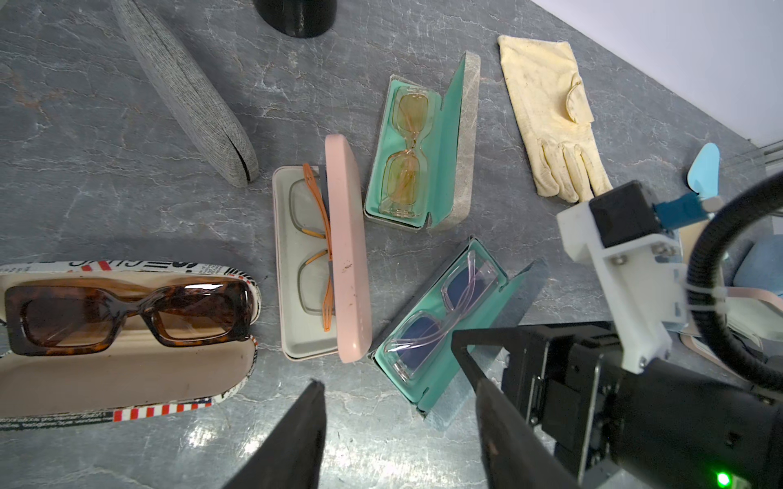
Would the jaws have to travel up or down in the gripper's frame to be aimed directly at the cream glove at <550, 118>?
In the gripper's frame, pointing straight at the cream glove at <550, 118> requires the gripper to move up.
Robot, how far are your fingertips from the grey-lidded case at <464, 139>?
Distance from the claw tips to the grey-lidded case at <464, 139> is estimated at 0.209 m.
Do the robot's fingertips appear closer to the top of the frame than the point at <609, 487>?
Yes.
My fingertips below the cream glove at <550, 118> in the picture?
Yes.
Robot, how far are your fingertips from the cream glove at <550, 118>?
Distance from the claw tips to the cream glove at <550, 118> is estimated at 0.423 m.
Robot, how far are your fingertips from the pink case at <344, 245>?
Distance from the claw tips to the pink case at <344, 245> is estimated at 0.118 m.
